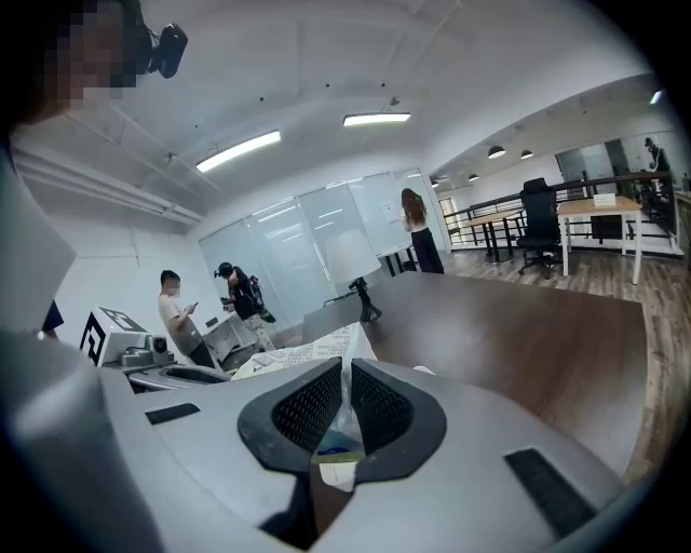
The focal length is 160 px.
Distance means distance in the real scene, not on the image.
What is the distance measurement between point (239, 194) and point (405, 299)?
337.1cm

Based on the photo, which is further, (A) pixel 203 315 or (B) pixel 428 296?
(A) pixel 203 315

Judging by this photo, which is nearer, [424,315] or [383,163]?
[424,315]

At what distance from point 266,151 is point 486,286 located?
377.1 cm

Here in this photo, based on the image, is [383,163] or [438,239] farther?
[438,239]

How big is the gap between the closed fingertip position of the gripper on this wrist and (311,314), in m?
0.924

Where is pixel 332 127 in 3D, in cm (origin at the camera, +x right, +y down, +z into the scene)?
(-30.9, -293.1, 248.2)

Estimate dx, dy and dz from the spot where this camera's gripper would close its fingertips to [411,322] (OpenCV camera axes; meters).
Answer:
(0.223, 0.095, 0.411)

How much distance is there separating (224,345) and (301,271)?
199.7 centimetres

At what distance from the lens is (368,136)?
2.827 meters

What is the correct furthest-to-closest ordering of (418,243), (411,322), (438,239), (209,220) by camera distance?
(438,239) > (209,220) > (418,243) > (411,322)

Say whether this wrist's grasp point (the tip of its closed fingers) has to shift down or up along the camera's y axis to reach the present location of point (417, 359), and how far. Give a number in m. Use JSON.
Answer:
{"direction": "down", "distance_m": 0.144}

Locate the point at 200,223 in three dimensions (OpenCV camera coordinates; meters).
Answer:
(-2.824, -1.066, 2.387)

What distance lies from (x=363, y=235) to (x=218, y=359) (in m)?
3.025

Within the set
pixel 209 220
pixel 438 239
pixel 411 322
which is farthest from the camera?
pixel 438 239

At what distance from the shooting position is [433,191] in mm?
3446

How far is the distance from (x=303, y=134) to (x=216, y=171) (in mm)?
1794

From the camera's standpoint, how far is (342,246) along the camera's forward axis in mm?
573

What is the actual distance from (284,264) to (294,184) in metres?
1.544

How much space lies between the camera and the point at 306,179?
9.179ft

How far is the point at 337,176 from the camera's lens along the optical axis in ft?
9.591

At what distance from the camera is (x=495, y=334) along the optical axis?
0.303 metres

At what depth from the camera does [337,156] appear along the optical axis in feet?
9.343

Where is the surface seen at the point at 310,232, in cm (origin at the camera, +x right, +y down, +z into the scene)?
(-70.6, -86.6, 295.7)

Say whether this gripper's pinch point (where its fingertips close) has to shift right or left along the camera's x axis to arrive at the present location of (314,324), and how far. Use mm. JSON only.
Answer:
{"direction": "left", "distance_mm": 164}

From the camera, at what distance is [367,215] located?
10.331 ft

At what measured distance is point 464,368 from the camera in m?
0.268
